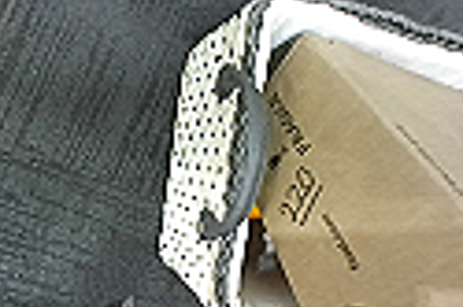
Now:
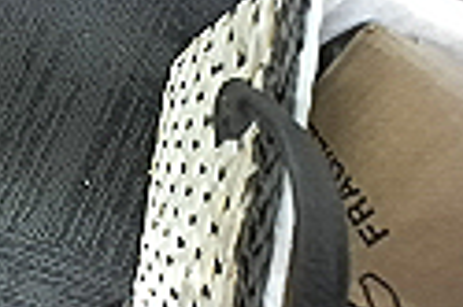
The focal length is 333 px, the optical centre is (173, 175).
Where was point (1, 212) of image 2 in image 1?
[77, 156]
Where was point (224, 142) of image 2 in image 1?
[222, 101]
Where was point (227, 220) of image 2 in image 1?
[224, 142]
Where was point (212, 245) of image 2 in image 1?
[216, 159]
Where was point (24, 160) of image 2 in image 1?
[90, 122]
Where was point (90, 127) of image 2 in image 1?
[133, 99]
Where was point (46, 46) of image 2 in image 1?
[103, 45]
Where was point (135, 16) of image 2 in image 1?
[161, 23]
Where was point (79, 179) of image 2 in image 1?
[126, 135]
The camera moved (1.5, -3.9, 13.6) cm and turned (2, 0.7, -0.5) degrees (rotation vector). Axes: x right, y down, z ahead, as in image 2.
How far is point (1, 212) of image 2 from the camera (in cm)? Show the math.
In image 1: (77, 156)
Lens distortion: small
Without the rotation = (77, 156) rotated by (-2, -0.7, 0.5) degrees = (73, 167)
Shift in x = 73 - 1 = 72 px
Pixels from centre = 73 - 173 = -100 px
Depth = (focal length · move right - pixels from centre · move ahead) / shift = (333 · 1.5 - (-100) · 13.6) / 72 = (499.5 - (-1360)) / 72 = 1859.5 / 72 = 25.8 cm
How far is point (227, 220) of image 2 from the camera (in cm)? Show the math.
In image 1: (224, 142)
Lens distortion: small
Without the rotation = (224, 142) rotated by (-2, -0.7, 0.5) degrees = (220, 154)
Shift in y = 154 - 220 = -66 px
Pixels from centre = 154 - 175 = -21 px
Depth = (focal length · move down - pixels from centre · move ahead) / shift = (333 · (-3.9) - (-21) · 13.6) / (-66) = (-1298.7 - (-285.6)) / (-66) = -1013.1 / (-66) = 15.3 cm
